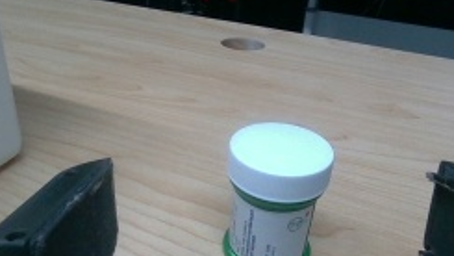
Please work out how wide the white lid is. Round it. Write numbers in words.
four centimetres
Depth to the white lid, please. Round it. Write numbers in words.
fifteen centimetres
